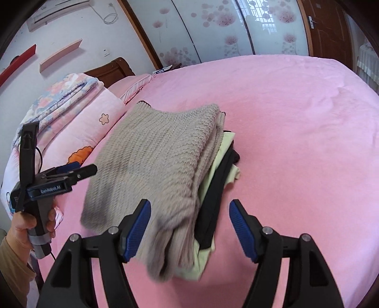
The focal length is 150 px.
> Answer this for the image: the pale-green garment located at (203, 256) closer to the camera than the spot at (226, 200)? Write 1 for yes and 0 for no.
1
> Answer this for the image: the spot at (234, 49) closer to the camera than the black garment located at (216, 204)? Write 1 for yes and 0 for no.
0
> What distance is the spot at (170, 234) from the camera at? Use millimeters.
About 140 millimeters.
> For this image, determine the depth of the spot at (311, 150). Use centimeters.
About 21.4 centimeters.
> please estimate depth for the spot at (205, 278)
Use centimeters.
About 16.0 centimeters.
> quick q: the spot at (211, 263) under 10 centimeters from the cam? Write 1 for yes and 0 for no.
0
